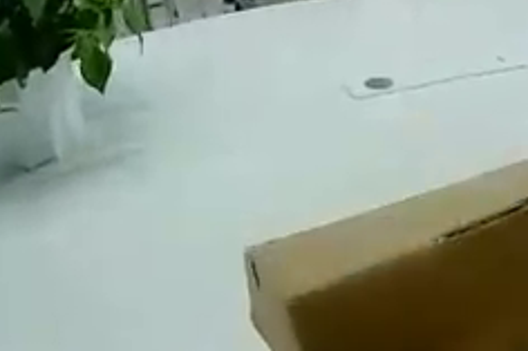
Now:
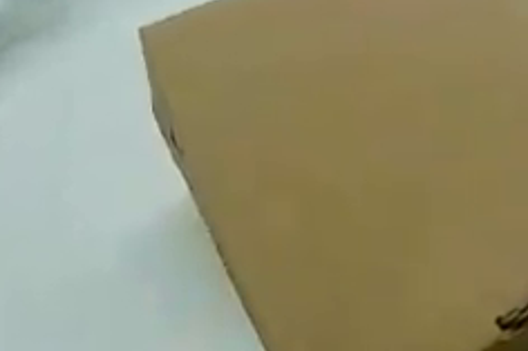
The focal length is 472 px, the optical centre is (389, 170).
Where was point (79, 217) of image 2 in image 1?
[149, 309]
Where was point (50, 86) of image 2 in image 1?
[124, 208]
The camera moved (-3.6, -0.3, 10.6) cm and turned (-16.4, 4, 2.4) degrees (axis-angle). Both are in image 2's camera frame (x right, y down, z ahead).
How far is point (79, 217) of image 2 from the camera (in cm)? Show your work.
Match in image 1: (149, 309)
Lens distortion: too large to triangulate
Depth by eye: about 20.8 cm
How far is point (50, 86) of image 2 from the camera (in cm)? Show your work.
Match in image 1: (124, 208)
Lens distortion: too large to triangulate
Depth by eye: about 28.2 cm
